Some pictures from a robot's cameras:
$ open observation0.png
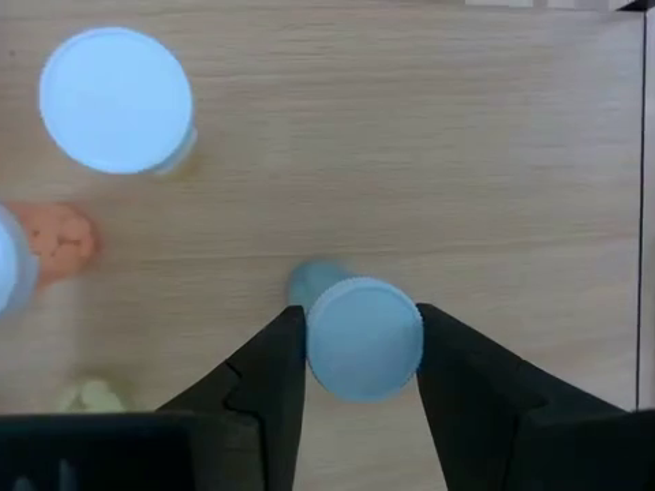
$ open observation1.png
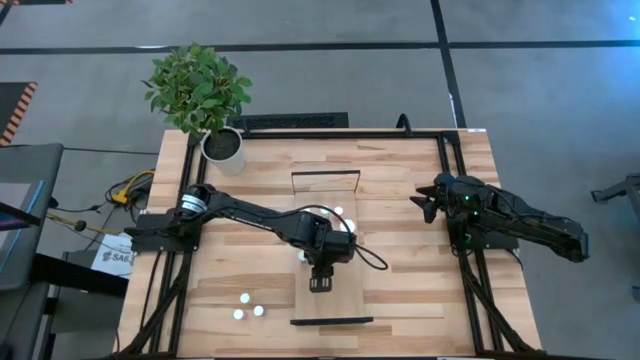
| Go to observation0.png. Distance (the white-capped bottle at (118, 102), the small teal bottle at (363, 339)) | 65 mm |
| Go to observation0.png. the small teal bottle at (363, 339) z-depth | 94 mm |
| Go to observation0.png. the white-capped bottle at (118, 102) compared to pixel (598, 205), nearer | The white-capped bottle at (118, 102) |
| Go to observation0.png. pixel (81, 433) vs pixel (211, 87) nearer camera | Pixel (81, 433) |
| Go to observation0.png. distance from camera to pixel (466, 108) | 159 mm |
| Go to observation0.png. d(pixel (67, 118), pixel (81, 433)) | 60 mm |
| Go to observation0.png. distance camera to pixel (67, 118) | 74 mm |
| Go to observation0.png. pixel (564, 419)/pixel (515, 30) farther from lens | Pixel (515, 30) |
